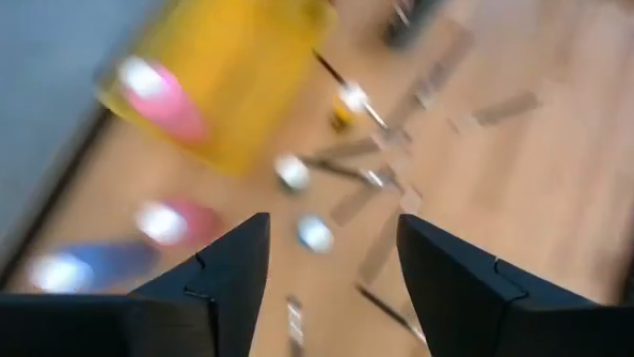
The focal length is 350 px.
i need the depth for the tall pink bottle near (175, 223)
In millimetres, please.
299 mm

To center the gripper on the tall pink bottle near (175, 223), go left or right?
left

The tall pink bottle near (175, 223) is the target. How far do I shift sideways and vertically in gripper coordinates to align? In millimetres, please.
left by 120 mm and down by 92 mm

